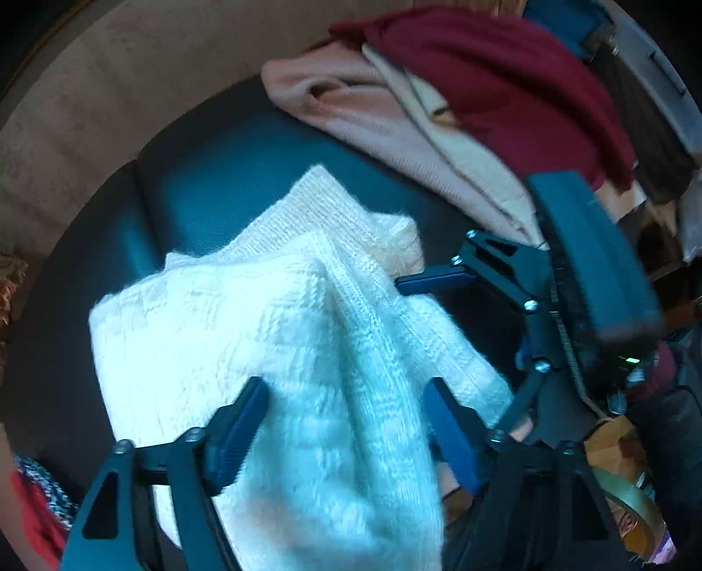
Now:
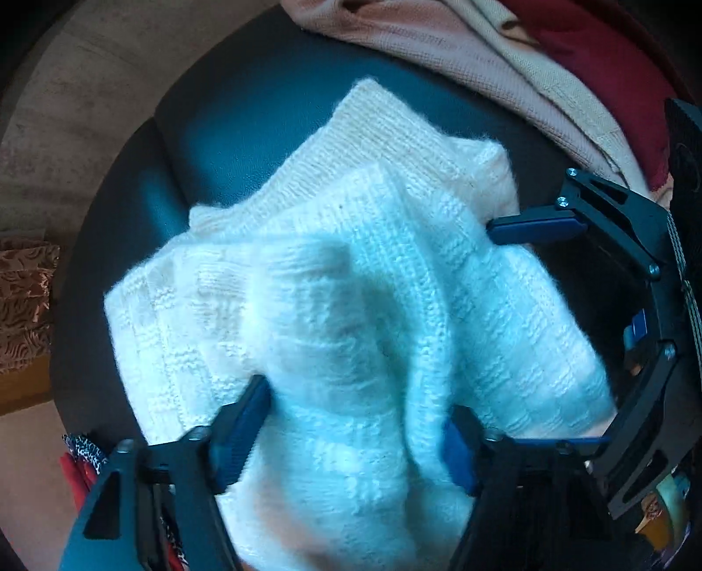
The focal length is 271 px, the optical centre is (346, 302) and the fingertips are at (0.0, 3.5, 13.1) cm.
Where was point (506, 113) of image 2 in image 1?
[423, 190]
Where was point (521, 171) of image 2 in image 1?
[430, 236]
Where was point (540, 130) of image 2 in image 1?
[450, 202]
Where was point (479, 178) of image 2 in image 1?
[391, 246]
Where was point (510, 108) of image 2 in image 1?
[427, 186]
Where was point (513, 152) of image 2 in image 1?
[424, 222]
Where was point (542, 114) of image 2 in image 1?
[454, 188]
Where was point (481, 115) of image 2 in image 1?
[402, 192]
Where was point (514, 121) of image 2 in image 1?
[429, 196]
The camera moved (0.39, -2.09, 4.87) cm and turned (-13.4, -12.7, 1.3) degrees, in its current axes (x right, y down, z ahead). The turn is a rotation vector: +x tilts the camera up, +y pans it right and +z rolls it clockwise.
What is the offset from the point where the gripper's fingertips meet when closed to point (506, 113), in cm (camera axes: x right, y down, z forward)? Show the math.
In image 1: (423, 190)
Lens distortion: too large to triangulate
Depth by eye: about 16.5 cm
Right of the camera: about 14.2 cm
Down from the camera: about -16.8 cm
From the fingertips = (right, down, depth) - fingertips = (14.2, -16.8, 16.5) - (0.0, 3.5, 13.1) = (14.2, -20.3, 3.4) cm
Between the fingers? no
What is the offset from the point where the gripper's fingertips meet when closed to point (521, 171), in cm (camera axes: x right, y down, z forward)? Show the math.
In image 1: (430, 236)
Lens distortion: too large to triangulate
Depth by eye: about 16.7 cm
Right of the camera: about 14.2 cm
Down from the camera: about -10.6 cm
From the fingertips = (right, down, depth) - fingertips = (14.2, -10.6, 16.7) - (0.0, 3.5, 13.1) = (14.2, -14.1, 3.6) cm
Between the fingers? no
